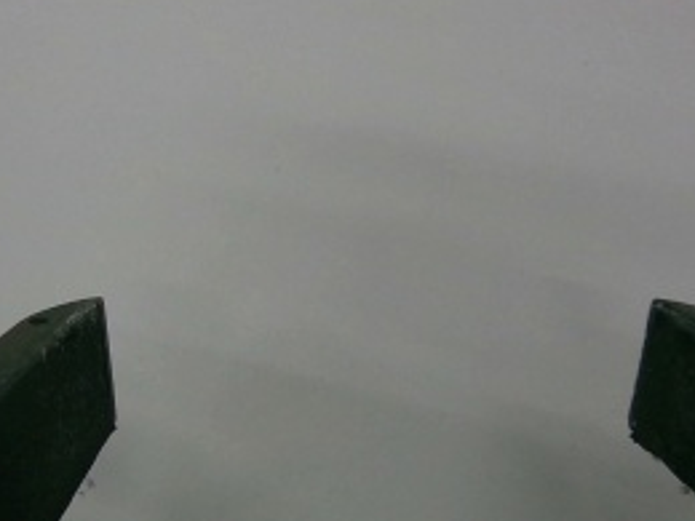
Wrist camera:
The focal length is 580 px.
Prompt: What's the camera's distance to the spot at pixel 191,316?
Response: 12.6cm

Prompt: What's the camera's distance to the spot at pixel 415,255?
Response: 13.7cm

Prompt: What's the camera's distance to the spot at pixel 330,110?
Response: 16.2cm

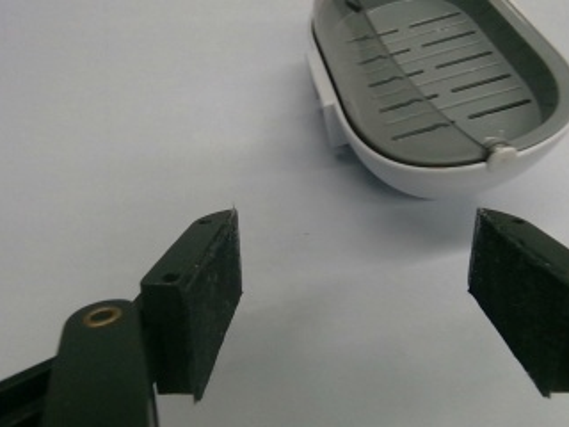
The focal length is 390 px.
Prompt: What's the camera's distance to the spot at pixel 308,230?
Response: 15.4cm

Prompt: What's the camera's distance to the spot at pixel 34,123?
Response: 17.9cm

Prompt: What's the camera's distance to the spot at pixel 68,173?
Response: 16.5cm

